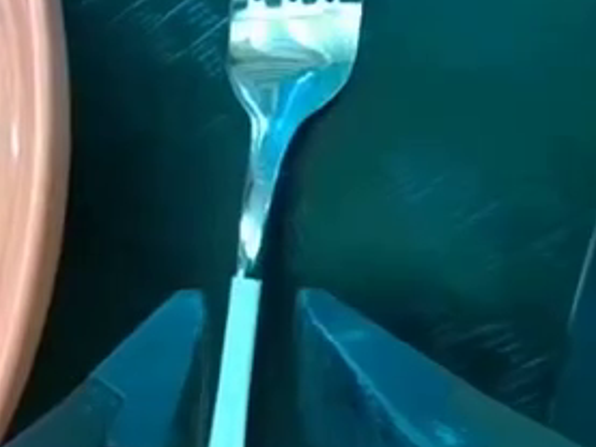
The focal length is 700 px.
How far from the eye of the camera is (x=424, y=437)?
68 millimetres

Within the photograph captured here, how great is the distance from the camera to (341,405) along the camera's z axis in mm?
87

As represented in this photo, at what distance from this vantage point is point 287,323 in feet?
0.374

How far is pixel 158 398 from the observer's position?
69 mm

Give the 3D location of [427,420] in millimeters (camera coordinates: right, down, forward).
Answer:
(12, 19, 70)

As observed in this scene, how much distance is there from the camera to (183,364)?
0.078 metres

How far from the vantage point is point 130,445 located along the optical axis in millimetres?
60

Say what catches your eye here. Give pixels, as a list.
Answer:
- fork (293,22)

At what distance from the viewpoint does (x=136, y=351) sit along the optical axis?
80mm

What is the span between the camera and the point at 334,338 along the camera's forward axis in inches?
3.52

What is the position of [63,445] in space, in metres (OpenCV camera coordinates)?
(-0.020, 0.019, 0.059)
